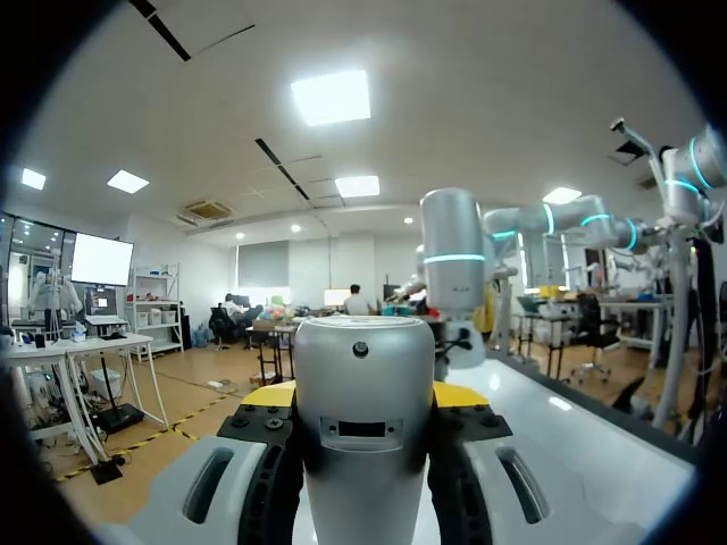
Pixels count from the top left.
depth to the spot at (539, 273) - 4.0m
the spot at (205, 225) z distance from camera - 4.0m
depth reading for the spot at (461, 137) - 2.2m
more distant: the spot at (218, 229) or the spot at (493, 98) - The spot at (218, 229)
